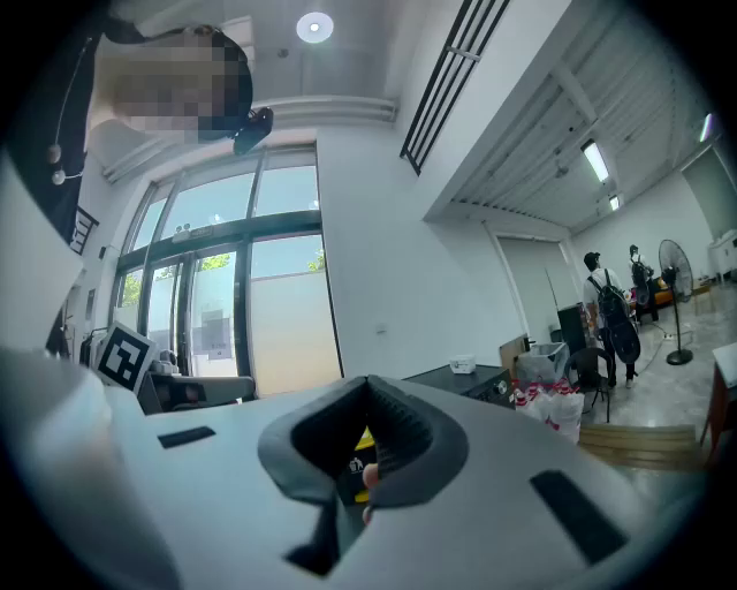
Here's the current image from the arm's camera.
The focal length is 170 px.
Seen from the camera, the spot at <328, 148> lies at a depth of 202 cm.
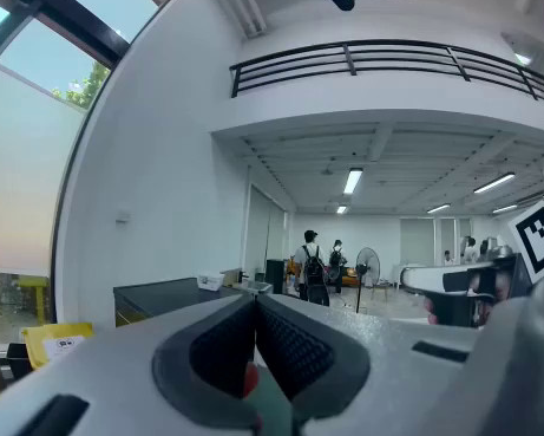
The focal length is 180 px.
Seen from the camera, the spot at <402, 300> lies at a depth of 378 cm.
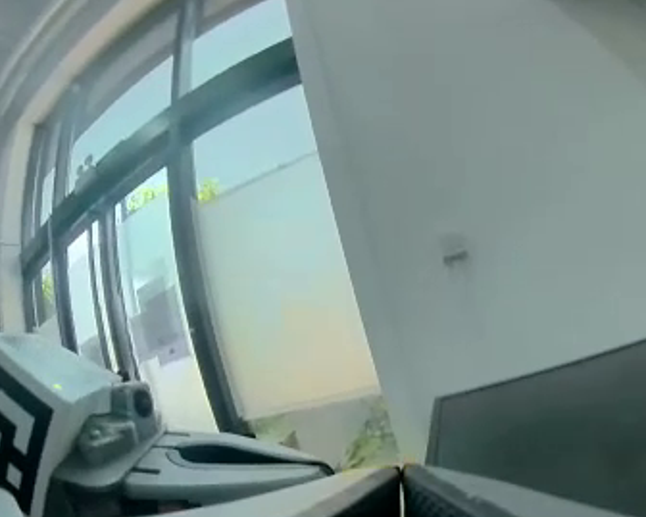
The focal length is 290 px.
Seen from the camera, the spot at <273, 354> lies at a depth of 145 cm.
